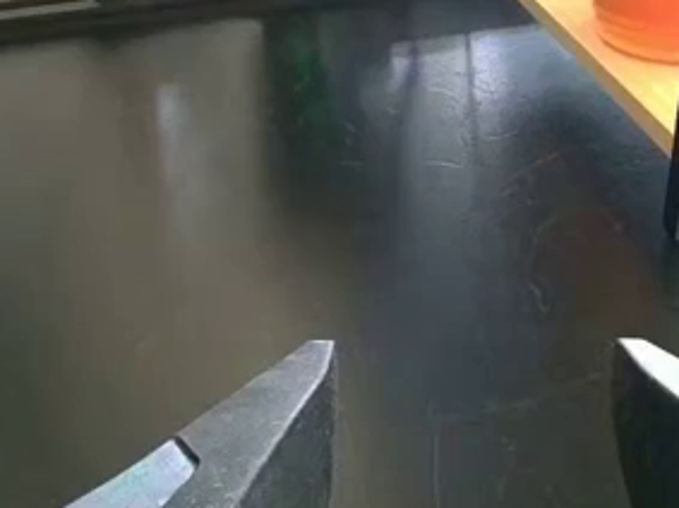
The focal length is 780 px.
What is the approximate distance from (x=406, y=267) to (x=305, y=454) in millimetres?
243

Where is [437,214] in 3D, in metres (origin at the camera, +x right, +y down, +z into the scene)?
(0.047, -0.018, 0.359)

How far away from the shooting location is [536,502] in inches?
8.74

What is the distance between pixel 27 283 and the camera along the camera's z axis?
0.349m

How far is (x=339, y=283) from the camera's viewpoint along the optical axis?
32.2cm

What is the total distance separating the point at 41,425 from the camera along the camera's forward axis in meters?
0.273

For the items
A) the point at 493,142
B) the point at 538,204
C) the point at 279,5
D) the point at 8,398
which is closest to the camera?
the point at 8,398

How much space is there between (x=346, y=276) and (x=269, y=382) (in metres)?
0.235

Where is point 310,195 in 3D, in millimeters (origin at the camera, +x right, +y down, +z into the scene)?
(-13, -29, 387)

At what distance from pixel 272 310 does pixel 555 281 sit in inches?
4.47

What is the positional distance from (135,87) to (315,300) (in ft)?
0.960

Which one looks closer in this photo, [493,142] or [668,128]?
[668,128]

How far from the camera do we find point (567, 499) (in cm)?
22.1

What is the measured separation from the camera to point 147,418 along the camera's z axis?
0.886 ft

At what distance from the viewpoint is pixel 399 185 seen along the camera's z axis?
1.263ft

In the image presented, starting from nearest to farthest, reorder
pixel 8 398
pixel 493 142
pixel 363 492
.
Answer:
1. pixel 363 492
2. pixel 8 398
3. pixel 493 142

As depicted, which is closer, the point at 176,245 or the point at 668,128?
the point at 668,128

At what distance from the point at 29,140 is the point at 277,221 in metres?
0.200

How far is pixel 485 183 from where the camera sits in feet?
1.243

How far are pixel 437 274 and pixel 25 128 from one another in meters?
0.311

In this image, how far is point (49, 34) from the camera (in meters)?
0.674

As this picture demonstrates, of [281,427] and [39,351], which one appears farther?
[39,351]

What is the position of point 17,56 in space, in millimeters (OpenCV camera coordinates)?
(-247, -154, 631)
